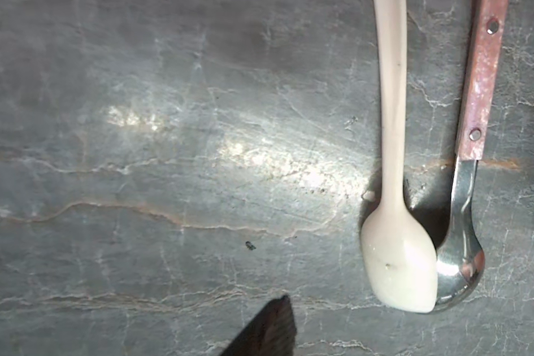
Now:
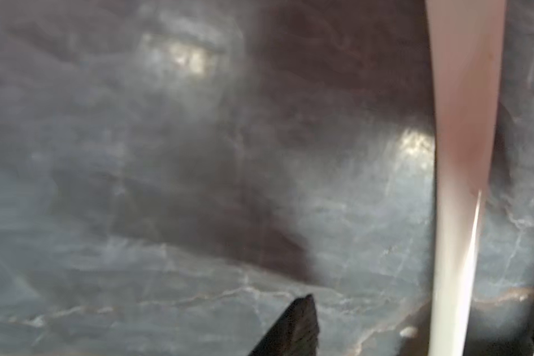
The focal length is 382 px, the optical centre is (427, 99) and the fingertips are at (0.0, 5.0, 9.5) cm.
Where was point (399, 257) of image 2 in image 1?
[360, 127]
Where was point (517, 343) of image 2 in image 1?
[445, 212]
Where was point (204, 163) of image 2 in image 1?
[247, 50]
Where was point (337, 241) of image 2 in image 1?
[321, 111]
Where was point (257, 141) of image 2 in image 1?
[278, 35]
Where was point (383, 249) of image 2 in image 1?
[350, 119]
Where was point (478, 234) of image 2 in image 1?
[407, 104]
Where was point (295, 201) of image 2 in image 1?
[297, 79]
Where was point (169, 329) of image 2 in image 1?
[209, 182]
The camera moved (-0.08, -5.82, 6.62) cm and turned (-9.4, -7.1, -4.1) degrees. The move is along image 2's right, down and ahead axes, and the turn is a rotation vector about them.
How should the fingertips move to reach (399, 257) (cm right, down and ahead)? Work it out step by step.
Match in image 1: (360, 127)
Lens distortion: small
Corrected for the turn = (360, 127) rotated by (9.4, 7.1, 4.1) degrees = (408, 61)
Shift in y = 61 - 257 = -196 px
Pixels from centre = 61 - 99 = -38 px
Depth = (focal length * move down - pixels from centre * move ahead) / shift = (382 * (-5.82) - (-38) * 6.62) / (-196) = (-2223.24 - (-251.56)) / (-196) = -1971.68 / (-196) = 10.1 cm
Right of the camera: about -0.8 cm
Down from the camera: about 3.9 cm
Offset = (right, down, depth) - fingertips = (-0.8, 3.9, 10.1) - (0.0, 5.0, 9.5) = (-0.8, -1.1, 0.6) cm
Between the fingers? maybe
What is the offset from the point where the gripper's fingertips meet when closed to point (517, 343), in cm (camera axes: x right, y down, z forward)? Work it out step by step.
Match in image 1: (445, 212)
Lens distortion: small
Corrected for the turn = (445, 212) rotated by (9.4, 7.1, 4.1) degrees = (486, 150)
Shift in y = 150 - 343 = -193 px
Pixels from centre = 150 - 99 = 51 px
Depth = (focal length * move down - pixels from centre * move ahead) / shift = (382 * (-5.82) - 51 * 6.62) / (-193) = (-2223.24 - 337.62) / (-193) = -2560.86 / (-193) = 13.3 cm
Right of the camera: about 3.1 cm
Down from the camera: about 8.0 cm
Offset = (right, down, depth) - fingertips = (3.1, 8.0, 13.3) - (0.0, 5.0, 9.5) = (3.1, 3.0, 3.8) cm
Between the fingers? no
